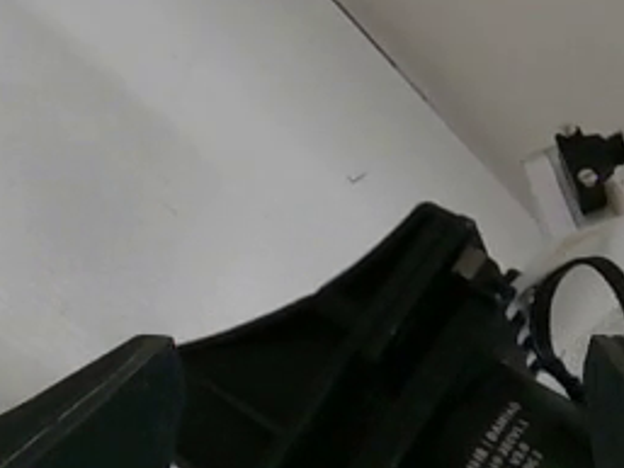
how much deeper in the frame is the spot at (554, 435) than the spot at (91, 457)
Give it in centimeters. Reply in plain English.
Roughly 12.8 cm.
